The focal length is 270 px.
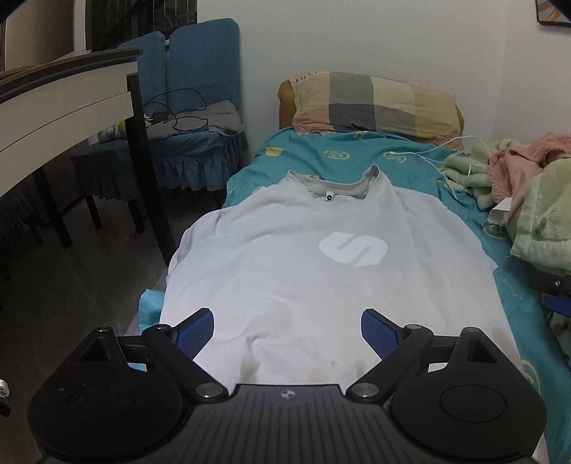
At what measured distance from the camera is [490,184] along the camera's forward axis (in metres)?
0.494

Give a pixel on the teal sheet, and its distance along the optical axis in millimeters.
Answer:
(321, 157), 650 millimeters

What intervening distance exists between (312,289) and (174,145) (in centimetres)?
80.6

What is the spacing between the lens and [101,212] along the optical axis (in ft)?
3.967

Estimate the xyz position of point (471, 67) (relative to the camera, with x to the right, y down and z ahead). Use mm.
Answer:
(842, -833, 792)

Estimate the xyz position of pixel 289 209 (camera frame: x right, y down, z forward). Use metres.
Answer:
(0.000, -0.060, 0.420)

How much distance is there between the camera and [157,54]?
880mm

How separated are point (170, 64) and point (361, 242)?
48.71 inches

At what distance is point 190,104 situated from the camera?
1058 millimetres

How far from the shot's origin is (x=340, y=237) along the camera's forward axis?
0.364m

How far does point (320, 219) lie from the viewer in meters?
0.389

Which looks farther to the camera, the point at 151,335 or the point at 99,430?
the point at 151,335

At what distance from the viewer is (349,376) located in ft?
0.729

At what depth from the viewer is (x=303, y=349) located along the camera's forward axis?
0.244 m

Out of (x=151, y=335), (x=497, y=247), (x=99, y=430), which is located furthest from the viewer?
(x=497, y=247)

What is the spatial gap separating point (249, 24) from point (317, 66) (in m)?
0.383

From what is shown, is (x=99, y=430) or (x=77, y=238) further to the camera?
(x=77, y=238)

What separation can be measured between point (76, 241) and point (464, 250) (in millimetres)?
1494
